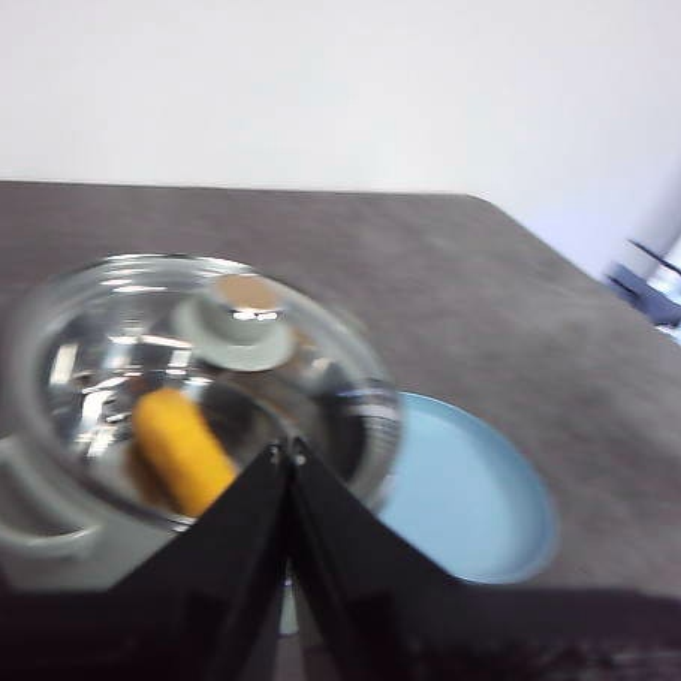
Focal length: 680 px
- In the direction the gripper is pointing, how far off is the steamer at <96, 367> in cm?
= 30.2
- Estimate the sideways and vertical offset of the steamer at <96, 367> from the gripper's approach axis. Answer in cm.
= 12.7 left, then 11.6 down
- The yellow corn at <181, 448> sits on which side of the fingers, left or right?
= left
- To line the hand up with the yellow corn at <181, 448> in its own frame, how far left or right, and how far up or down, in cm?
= 6.9 left, then 16.1 down
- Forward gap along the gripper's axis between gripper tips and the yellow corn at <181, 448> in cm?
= 27.3
